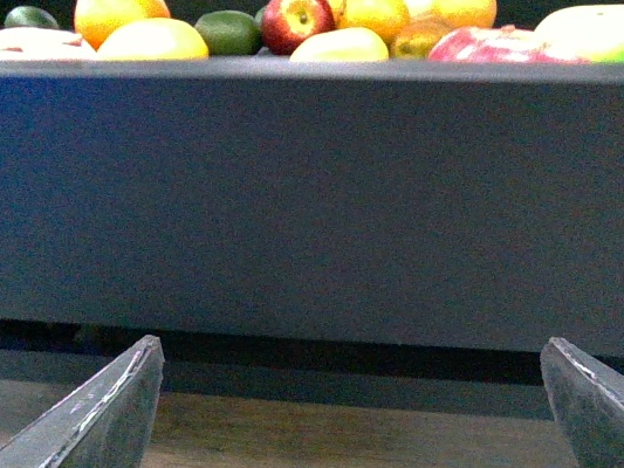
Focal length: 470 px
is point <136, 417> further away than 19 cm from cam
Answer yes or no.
no
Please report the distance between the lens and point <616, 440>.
It's 7.8 cm away.
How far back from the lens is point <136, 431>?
Depth: 8.6 cm.
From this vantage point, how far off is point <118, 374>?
Approximately 8.2 cm.
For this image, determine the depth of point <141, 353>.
8.9 cm or so.
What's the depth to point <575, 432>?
It's about 8.8 cm away.
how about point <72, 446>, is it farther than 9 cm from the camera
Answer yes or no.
no
